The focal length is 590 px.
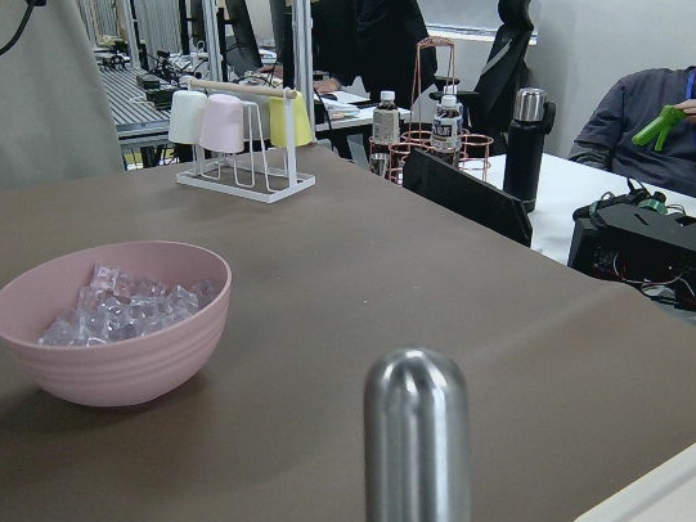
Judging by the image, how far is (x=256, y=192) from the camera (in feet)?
3.443

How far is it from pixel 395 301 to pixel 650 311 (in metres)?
0.286

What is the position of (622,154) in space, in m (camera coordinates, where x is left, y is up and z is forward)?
(-0.803, 0.311, 1.728)

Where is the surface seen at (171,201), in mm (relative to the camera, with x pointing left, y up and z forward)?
(300, 102, 1026)

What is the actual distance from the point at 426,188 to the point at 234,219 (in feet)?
1.202

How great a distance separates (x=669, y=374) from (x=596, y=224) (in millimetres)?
357

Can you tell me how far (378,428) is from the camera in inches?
4.41

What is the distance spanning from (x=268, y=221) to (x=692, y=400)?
0.625m

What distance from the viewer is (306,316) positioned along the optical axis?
662 mm

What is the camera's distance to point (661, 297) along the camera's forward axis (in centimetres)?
89.5

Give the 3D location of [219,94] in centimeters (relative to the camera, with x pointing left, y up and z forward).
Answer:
(21.8, 28.3, 102.8)

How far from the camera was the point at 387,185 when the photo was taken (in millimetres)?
1082

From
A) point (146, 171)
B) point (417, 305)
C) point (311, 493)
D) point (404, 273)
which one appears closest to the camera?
point (311, 493)

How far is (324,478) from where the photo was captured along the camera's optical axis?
1.457 feet

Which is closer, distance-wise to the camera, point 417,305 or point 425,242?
point 417,305

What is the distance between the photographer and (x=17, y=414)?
519mm

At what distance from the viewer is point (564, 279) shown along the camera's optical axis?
2.411ft

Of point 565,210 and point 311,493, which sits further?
point 565,210

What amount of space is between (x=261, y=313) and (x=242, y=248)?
190mm

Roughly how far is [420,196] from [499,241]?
219mm

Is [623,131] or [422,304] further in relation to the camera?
[623,131]

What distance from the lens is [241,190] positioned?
104.4cm

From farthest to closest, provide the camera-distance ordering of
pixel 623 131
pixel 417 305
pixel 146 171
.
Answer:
pixel 623 131 > pixel 146 171 > pixel 417 305
